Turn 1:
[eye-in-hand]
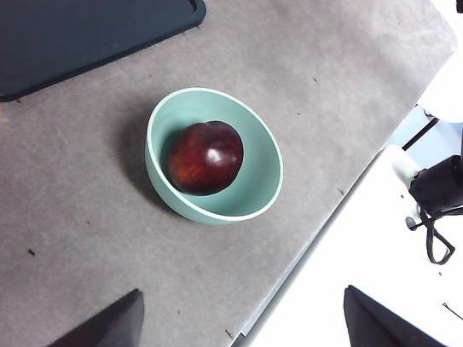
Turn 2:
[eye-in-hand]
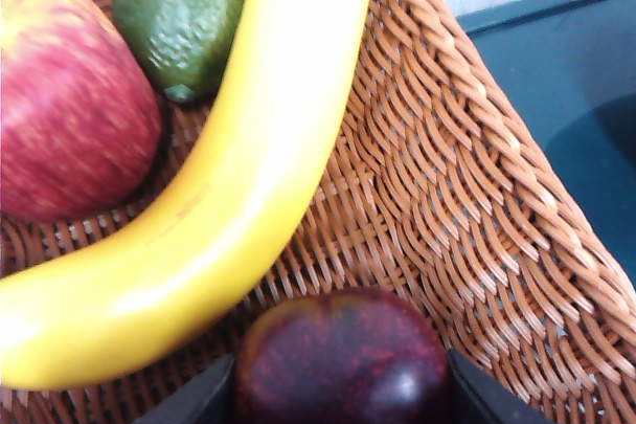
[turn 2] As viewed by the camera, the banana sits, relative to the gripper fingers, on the left.
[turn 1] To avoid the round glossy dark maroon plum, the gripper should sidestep right.
